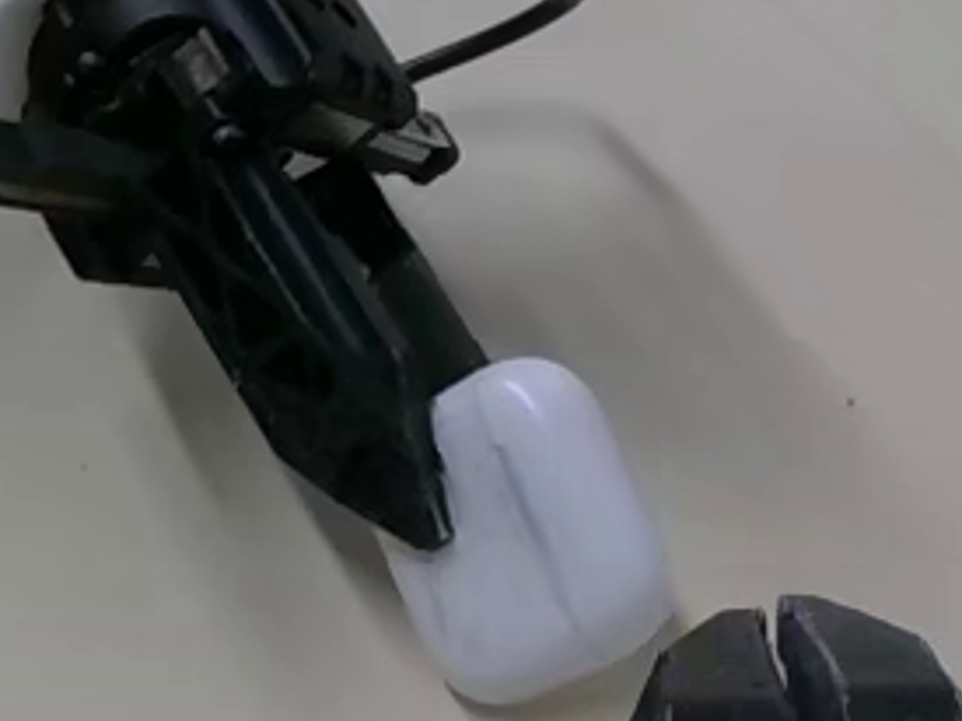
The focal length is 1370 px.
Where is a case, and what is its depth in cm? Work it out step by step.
Location: (540, 537)
Opposite edges: (451, 389), (579, 680)
Size in pixels = √((579 - 451)² + (680 - 389)²) = 318 px
Physical size ≈ 5.2 cm
Distance = focal length · physical size / size in pixels = 1370 · 5.2 / 318 = 22.4 cm
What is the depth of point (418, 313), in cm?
24.1
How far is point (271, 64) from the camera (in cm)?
21.0
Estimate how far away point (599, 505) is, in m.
0.222
